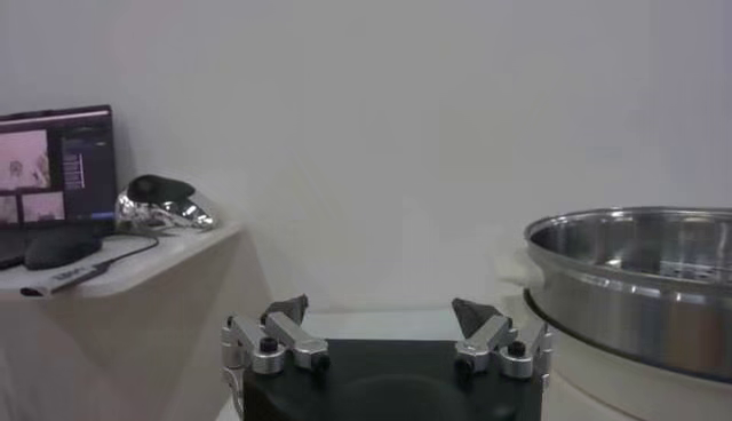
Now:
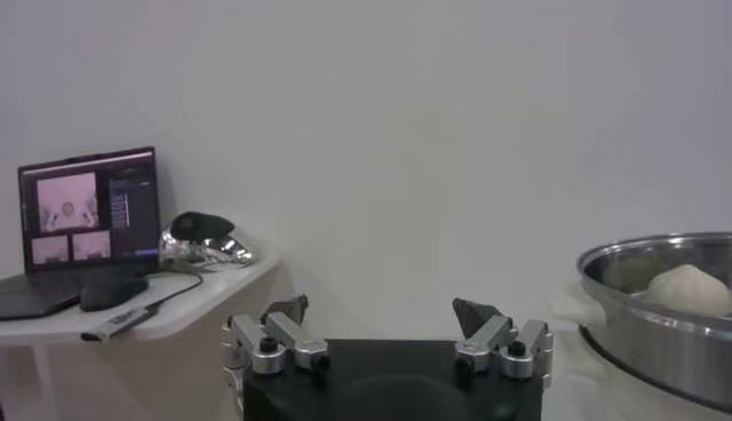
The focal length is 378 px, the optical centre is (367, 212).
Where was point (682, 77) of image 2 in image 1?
[640, 58]
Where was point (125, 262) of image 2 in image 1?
[79, 225]
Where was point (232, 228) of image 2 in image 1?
[193, 191]
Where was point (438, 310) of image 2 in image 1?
[399, 279]
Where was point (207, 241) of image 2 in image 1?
[167, 205]
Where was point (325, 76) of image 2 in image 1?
[292, 38]
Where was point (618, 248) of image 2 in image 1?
[564, 220]
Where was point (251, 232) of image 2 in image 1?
[212, 197]
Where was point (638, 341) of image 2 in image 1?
[571, 300]
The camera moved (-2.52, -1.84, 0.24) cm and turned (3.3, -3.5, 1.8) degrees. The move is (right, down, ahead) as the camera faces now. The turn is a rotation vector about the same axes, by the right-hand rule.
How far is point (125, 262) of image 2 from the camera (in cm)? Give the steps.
Match in image 1: (79, 225)
Lens distortion: small
With the camera's turn undone = (79, 225) rotated by (-3.3, 3.5, -1.8) degrees = (114, 254)
Disparity in x = 114 − 125 = -11 px
Pixels from centre = 114 − 367 = -253 px
Depth = (focal length × move right − pixels from centre × move ahead) / disparity = (378 × (-2.52) − (-253) × 0.24) / (-11) = (-952.56 − (-60.72)) / (-11) = -891.84 / (-11) = 81.1 cm
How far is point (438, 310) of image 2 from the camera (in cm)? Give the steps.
Match in image 1: (399, 279)
Lens distortion: small
With the camera's turn undone = (399, 279) rotated by (-3.3, 3.5, -1.8) degrees = (425, 301)
Disparity in x = 425 − 438 = -13 px
Pixels from centre = 425 − 367 = 58 px
Depth = (focal length × move right − pixels from centre × move ahead) / disparity = (378 × (-2.52) − 58 × 0.24) / (-13) = (-952.56 − 13.92) / (-13) = -966.48 / (-13) = 74.3 cm
